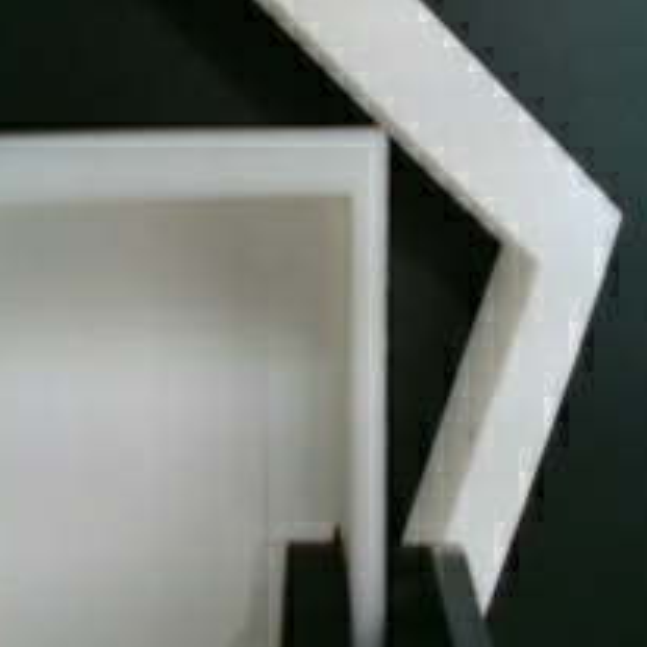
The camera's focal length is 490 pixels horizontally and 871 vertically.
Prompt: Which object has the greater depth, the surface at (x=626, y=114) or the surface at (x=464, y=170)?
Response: The surface at (x=626, y=114) is more distant.

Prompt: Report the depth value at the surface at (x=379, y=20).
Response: That's 14.4 centimetres.

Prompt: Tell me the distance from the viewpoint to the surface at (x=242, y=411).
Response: The depth is 13.6 centimetres.

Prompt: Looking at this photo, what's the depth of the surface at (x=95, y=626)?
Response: That's 13.9 centimetres.

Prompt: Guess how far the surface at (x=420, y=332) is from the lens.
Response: 18.5 centimetres.

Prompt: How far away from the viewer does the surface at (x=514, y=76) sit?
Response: Depth: 17.6 centimetres.

